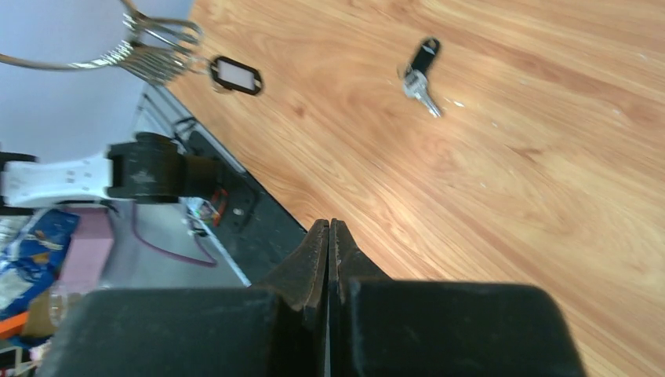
Q: In this picture, how far from the camera is point [561, 275]?
A: ~26.3 centimeters.
Q: What's the range from the camera to point [280, 60]?
A: ~45.8 centimeters.
Q: depth from camera for point [592, 264]
A: ~25.1 centimeters.
Q: Which has the lower depth value, point [546, 279] or point [365, 258]?
A: Point [365, 258].
